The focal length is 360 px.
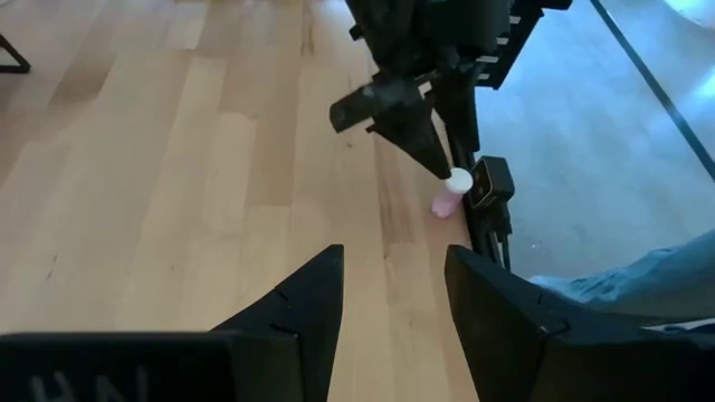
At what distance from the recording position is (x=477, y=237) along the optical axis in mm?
385

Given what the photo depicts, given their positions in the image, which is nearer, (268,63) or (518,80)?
(268,63)

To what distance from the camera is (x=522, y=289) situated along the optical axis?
7.5cm

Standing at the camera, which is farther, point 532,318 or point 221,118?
point 221,118

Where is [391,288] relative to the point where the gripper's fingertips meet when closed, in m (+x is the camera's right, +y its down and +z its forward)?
(0.019, 0.062, 0.238)

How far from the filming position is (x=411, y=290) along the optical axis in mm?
349

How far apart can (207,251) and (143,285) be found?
0.060 meters

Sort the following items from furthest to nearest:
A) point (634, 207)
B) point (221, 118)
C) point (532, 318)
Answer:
1. point (634, 207)
2. point (221, 118)
3. point (532, 318)

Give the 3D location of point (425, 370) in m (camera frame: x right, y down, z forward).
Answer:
(0.056, 0.144, 0.312)

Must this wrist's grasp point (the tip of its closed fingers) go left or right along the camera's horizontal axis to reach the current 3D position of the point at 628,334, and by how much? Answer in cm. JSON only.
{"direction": "right", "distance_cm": 3.3}

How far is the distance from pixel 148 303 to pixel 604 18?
2.998m

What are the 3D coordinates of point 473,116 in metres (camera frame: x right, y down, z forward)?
(0.101, -0.079, 0.323)

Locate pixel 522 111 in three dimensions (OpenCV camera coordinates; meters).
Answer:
(0.778, -0.450, 1.735)

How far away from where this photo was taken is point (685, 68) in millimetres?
2122

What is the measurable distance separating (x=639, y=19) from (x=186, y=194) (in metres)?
3.100

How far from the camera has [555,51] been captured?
2.041 m

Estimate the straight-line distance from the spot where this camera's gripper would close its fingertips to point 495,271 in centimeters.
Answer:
3.3

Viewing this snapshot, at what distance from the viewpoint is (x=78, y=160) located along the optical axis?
378mm

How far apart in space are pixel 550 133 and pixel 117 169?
5.761ft

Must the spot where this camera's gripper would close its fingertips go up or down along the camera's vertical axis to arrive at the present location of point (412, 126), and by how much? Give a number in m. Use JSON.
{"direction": "up", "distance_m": 0.081}

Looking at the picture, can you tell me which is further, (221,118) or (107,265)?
(221,118)

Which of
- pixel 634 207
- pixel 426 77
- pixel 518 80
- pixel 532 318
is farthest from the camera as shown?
pixel 518 80

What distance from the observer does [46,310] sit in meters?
0.299

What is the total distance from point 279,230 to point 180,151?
0.495ft

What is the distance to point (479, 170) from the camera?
15.00 inches

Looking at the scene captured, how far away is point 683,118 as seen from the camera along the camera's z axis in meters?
1.868

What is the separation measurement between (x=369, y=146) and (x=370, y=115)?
0.641 ft
